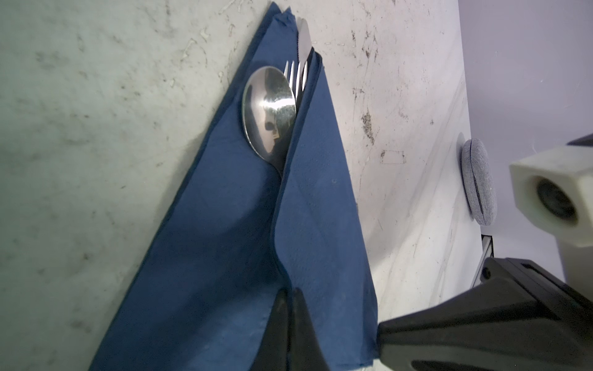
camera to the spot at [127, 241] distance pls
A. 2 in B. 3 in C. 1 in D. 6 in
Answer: B
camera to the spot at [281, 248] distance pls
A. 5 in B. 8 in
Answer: A
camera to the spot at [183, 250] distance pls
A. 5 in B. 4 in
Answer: B
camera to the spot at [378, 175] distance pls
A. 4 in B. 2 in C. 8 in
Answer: C
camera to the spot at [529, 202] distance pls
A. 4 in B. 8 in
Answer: A
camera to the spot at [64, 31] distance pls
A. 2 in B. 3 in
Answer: B
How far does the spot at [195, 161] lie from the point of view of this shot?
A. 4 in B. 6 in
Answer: A
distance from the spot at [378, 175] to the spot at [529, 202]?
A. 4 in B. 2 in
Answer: A
